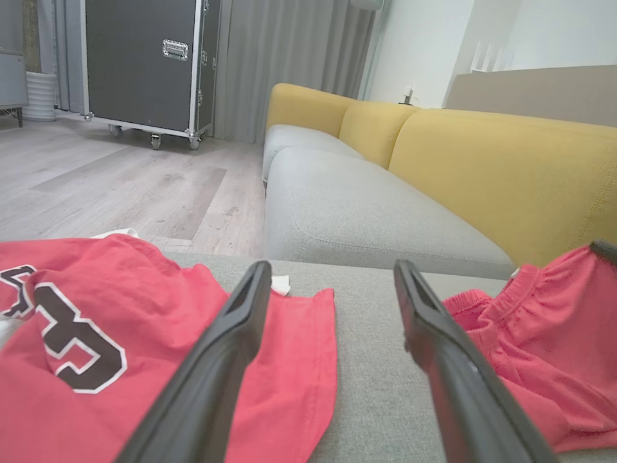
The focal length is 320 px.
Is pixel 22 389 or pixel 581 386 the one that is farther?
pixel 581 386

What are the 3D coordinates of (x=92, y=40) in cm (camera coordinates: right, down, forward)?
(-136.6, -120.8, 207.6)

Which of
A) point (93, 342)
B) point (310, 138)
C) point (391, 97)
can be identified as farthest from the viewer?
point (391, 97)

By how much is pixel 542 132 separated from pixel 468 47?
3.851 feet

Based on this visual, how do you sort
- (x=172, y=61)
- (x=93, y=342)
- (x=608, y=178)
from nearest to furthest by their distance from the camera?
(x=93, y=342) < (x=608, y=178) < (x=172, y=61)

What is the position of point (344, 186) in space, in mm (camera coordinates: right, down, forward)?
(105, -126, 897)

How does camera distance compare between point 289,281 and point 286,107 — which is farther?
point 286,107

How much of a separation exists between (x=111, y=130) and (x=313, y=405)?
286.8 centimetres

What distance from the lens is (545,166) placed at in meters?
0.72

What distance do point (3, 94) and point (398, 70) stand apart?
2.67 metres

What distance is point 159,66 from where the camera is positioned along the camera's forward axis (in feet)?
7.17

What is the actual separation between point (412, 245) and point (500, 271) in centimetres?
23.9

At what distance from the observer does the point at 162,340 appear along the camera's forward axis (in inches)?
8.55

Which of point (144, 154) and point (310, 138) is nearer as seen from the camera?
point (310, 138)

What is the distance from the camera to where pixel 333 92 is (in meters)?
3.39

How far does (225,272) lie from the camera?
364 millimetres

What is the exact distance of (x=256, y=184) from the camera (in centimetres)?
205.7

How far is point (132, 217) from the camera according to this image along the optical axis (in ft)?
4.24

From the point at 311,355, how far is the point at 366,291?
148mm

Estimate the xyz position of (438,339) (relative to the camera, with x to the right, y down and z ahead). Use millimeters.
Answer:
(31, 26, 73)

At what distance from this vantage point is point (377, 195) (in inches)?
34.94

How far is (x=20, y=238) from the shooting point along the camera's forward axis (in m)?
1.02

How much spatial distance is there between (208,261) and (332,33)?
11.403 ft
